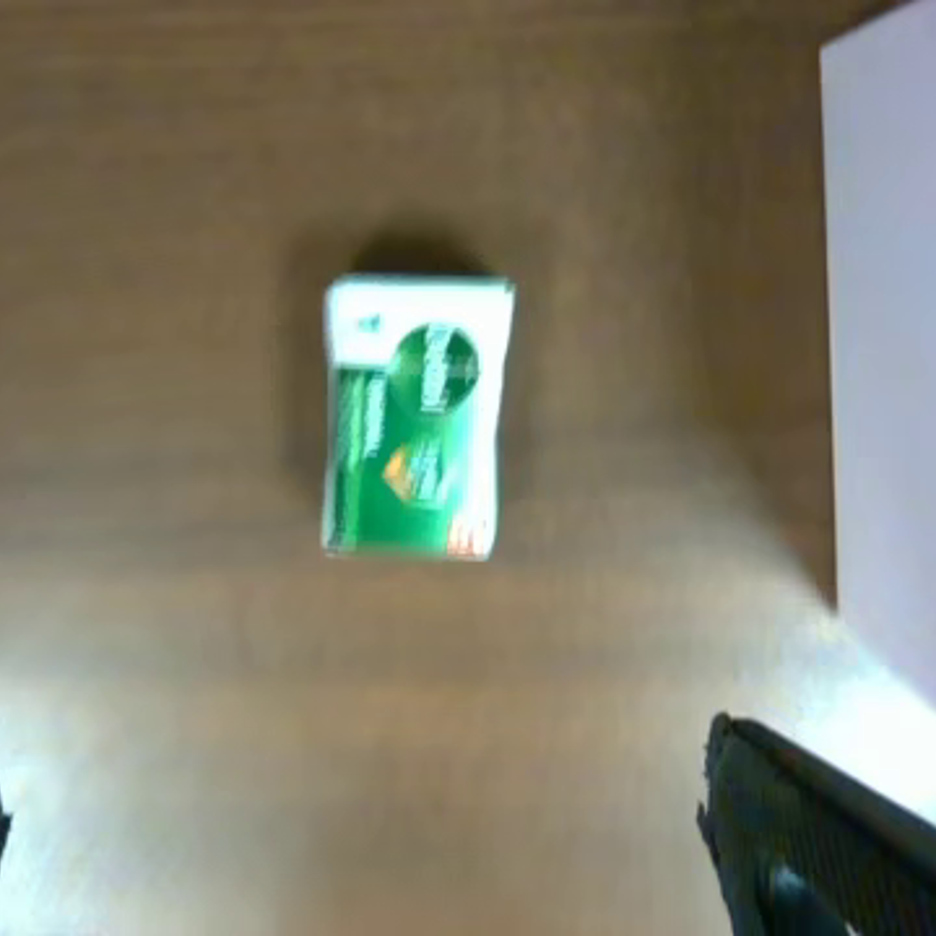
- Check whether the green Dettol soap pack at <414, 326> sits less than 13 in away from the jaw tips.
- Yes.
